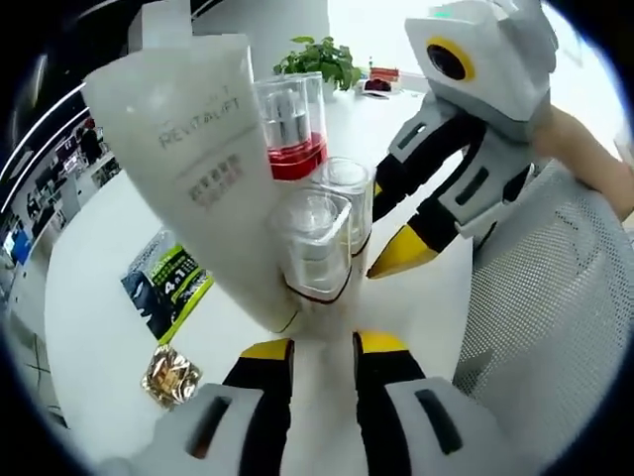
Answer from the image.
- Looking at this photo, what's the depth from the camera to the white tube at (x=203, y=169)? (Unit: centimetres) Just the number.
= 5.2
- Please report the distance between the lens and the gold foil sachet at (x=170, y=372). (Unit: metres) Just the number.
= 0.125
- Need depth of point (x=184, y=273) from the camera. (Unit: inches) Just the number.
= 7.9
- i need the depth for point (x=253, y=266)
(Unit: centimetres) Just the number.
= 8.4
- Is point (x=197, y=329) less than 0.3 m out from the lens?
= yes
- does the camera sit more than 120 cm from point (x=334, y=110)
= no
